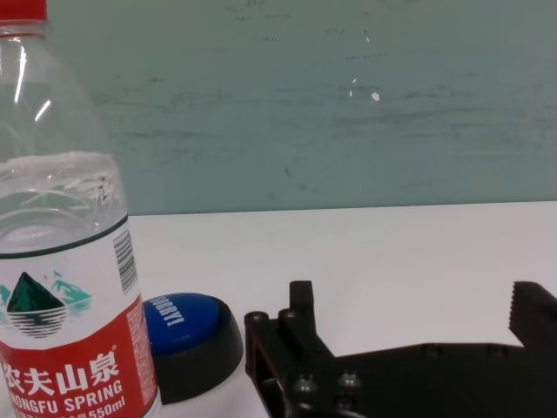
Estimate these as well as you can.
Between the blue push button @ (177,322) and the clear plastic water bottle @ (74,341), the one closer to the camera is the clear plastic water bottle.
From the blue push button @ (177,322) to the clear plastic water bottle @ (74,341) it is 10.6 cm.
